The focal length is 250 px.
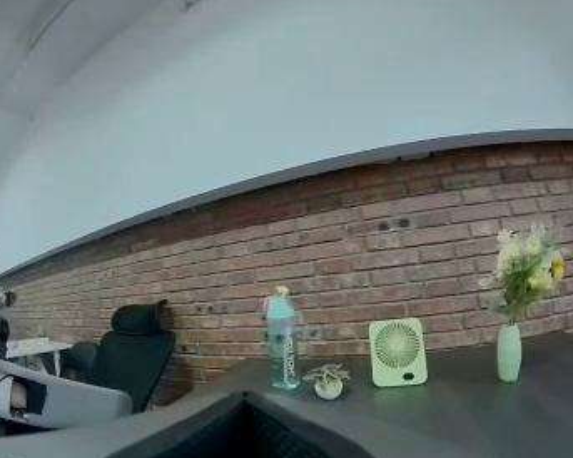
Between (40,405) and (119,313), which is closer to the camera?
(40,405)

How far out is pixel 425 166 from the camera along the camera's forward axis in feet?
2.838

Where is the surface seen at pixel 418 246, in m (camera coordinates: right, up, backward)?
(0.448, -0.049, -0.822)

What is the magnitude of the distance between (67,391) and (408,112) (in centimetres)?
99.6

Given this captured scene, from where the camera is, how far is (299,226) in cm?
95.4

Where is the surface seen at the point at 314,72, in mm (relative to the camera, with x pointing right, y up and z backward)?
(117, 595, -917)

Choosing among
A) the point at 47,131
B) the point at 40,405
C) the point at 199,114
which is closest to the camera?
the point at 40,405

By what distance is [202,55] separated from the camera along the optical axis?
1124 millimetres

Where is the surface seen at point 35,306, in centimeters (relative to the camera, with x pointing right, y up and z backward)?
(-218.3, -59.6, -150.0)

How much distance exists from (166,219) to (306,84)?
0.857 meters

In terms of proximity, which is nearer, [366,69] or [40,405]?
[40,405]

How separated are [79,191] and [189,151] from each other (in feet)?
2.864

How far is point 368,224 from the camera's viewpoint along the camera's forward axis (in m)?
0.884

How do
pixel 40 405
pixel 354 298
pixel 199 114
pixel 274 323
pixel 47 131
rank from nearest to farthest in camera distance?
pixel 40 405, pixel 274 323, pixel 354 298, pixel 199 114, pixel 47 131

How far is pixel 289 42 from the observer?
38.70 inches

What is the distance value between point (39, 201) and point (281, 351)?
85.25 inches

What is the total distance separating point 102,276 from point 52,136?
139.8cm

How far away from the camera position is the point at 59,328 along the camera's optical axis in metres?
1.332

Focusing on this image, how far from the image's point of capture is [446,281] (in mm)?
772

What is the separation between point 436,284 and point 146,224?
130.9 centimetres

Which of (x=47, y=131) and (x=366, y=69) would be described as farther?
(x=47, y=131)

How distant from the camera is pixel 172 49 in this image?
121.8 cm

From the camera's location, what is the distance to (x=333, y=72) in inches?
35.23
